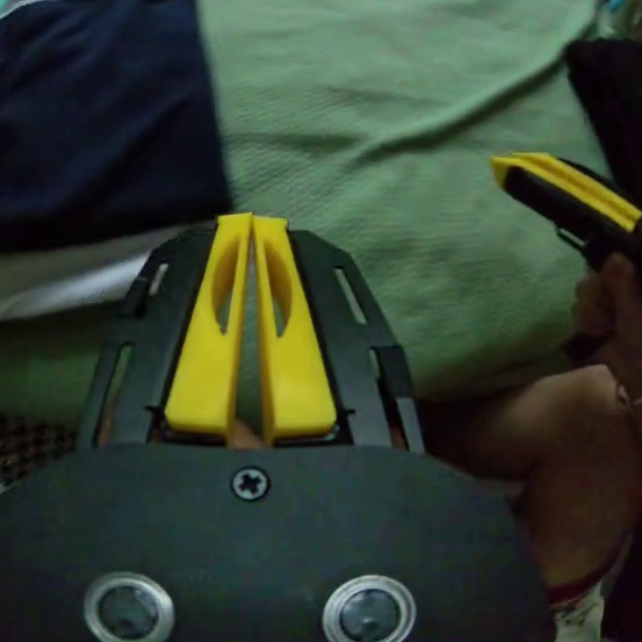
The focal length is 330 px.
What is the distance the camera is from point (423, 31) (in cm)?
36.3

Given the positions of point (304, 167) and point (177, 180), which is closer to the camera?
point (177, 180)

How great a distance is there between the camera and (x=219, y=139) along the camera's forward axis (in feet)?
0.835

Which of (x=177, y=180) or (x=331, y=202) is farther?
(x=331, y=202)

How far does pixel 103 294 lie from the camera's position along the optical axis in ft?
0.783

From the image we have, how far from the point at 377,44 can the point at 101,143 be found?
1.263 feet

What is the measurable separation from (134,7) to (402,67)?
1.152 feet

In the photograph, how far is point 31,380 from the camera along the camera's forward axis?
0.260 meters

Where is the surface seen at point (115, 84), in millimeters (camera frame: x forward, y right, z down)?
(202, -184, -210)

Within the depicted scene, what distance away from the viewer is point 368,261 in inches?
13.12

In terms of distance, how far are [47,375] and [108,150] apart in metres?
0.241

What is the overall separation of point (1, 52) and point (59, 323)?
0.288 metres

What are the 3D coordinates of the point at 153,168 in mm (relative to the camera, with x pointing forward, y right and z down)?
(230, -141, -126)

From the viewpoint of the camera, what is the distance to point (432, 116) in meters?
0.351

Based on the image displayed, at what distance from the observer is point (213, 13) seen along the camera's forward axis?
0.957ft

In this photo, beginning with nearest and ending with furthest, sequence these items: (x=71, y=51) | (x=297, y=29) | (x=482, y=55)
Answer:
1. (x=71, y=51)
2. (x=297, y=29)
3. (x=482, y=55)

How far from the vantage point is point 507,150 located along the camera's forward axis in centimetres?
36.8

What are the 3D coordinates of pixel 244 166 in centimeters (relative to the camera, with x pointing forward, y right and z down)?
(29.8, -7.5, -15.6)

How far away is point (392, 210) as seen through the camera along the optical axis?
0.338 metres

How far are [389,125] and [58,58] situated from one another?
1.236ft

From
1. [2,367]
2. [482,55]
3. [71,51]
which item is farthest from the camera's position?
[482,55]

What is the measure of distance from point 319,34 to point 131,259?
14.79 inches

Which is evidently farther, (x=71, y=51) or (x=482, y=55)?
(x=482, y=55)
